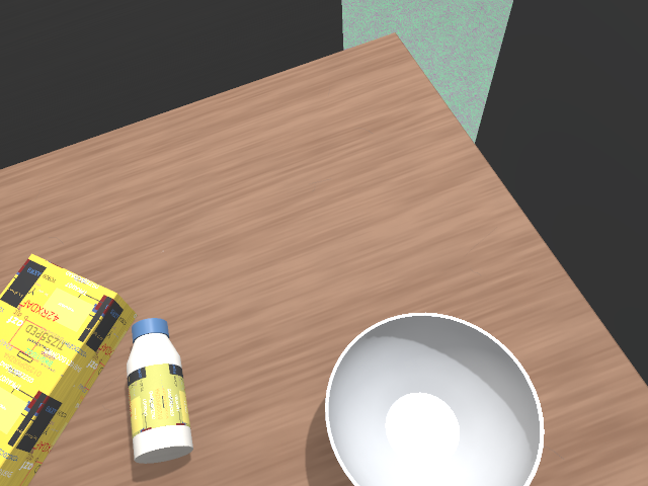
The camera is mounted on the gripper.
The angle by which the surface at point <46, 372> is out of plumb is 90°.
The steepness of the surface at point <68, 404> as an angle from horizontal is 90°.
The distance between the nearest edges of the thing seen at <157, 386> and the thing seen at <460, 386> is 4.2 inches.
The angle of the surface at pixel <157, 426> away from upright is 80°.
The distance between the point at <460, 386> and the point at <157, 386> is 9.0 inches.
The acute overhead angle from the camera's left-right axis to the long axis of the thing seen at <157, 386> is 74°.
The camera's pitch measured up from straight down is 30°.
